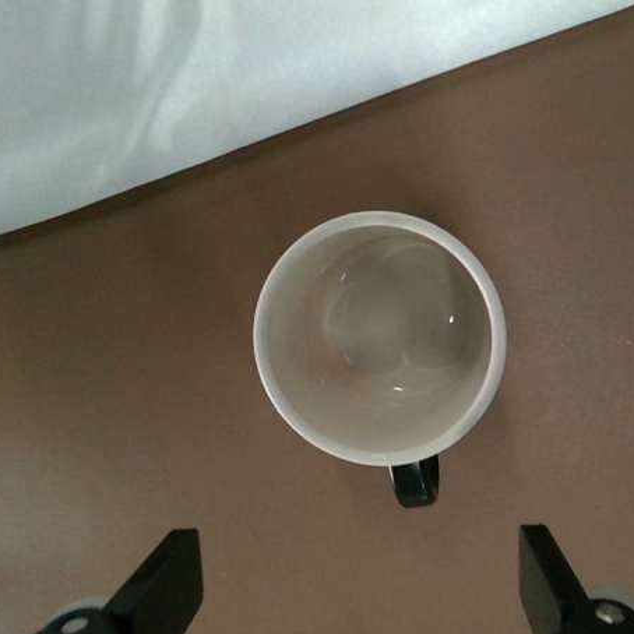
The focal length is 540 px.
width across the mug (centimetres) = 10
